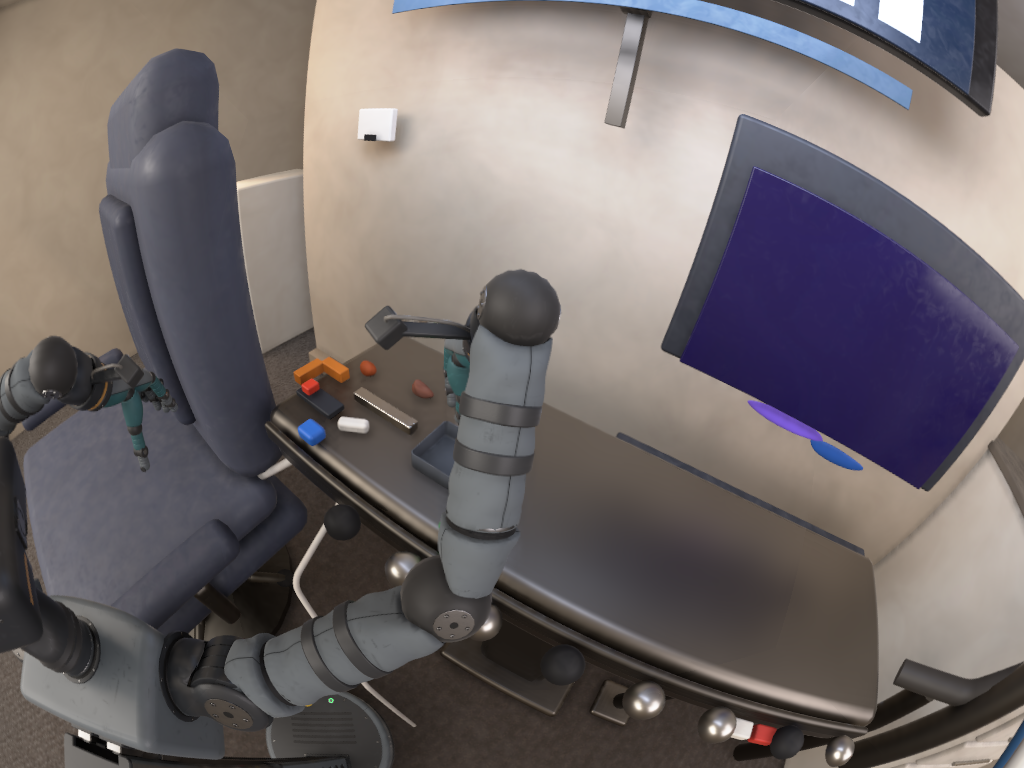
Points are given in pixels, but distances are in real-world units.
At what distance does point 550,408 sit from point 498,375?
0.711 metres

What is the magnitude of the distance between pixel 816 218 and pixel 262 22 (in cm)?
411.3

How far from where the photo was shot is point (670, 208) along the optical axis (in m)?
1.108

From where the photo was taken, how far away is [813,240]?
1.698 feet

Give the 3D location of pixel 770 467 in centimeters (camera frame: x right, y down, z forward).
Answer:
(106.0, 34.2, 133.4)

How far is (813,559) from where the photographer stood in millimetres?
670

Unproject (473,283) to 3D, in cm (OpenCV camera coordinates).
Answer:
(-16.7, -43.6, 165.0)

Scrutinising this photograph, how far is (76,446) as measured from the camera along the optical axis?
746 millimetres

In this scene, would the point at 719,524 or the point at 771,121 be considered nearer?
the point at 719,524

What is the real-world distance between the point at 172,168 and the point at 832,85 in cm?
162.2

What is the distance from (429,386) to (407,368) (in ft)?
0.307

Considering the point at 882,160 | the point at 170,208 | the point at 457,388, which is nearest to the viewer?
the point at 457,388

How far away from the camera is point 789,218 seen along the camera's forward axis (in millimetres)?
525

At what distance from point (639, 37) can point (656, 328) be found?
97.8cm

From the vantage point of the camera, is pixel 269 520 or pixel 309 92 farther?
pixel 309 92

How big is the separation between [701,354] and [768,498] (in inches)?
44.37

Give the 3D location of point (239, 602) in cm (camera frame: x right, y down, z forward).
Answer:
(-118.5, 95.1, 121.9)

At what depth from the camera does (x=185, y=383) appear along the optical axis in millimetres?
697

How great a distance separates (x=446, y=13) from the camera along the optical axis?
104.1 centimetres

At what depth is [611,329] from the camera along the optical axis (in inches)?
56.52

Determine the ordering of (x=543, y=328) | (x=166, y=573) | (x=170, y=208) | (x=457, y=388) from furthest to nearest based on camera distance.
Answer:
(x=166, y=573) > (x=170, y=208) > (x=457, y=388) > (x=543, y=328)

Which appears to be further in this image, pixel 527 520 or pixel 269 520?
pixel 269 520

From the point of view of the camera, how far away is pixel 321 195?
1.851m
